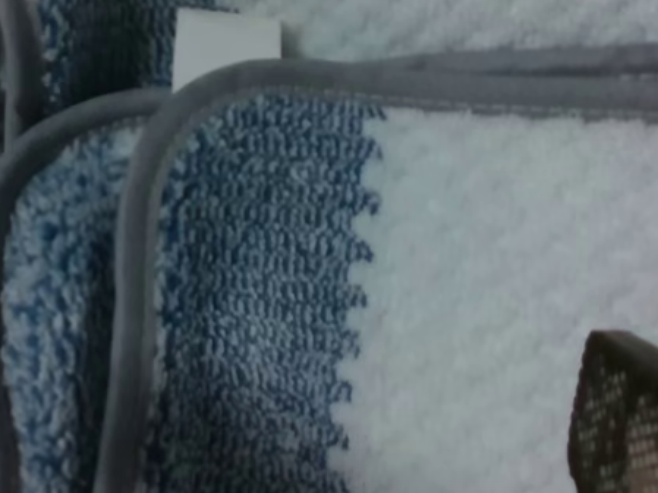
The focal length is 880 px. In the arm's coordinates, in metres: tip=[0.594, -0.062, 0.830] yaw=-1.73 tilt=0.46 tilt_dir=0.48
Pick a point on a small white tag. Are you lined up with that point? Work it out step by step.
Small white tag: at (211, 40)
Going straight down, the gripper lands at: (295, 340)
Gap right in the image ≈ -0.018 m
Gap up in the image ≈ 0.058 m
Image right, in the arm's axes = (cos(yaw), sin(yaw)) = (cos(-1.73), sin(-1.73)) = (-0.159, -0.987)
Image up, in the arm's axes = (-sin(yaw), cos(yaw)) = (0.987, -0.159)
Move = gap right · image right + gap up · image up = -0.018 · (-0.159, -0.987) + 0.058 · (0.987, -0.159) = (0.060, 0.009) m
New position = tip + move = (0.594, -0.062) + (0.060, 0.009) = (0.654, -0.053) m
Length of the move = √(0.060² + 0.009²) = 0.061 m
Lined up (within 0.02 m)? 0.061 ≥ 0.02, so no
